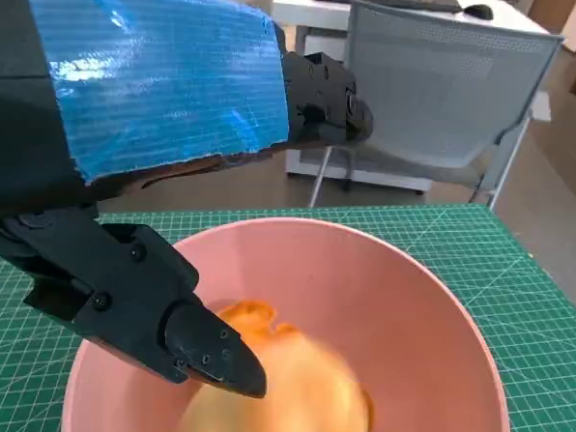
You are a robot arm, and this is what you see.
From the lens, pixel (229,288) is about 10 inches away.
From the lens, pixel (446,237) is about 16 inches away.
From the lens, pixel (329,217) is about 17 inches away.
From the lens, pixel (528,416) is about 10 inches away.
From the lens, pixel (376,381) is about 10 inches away.
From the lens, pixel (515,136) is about 38 inches away.
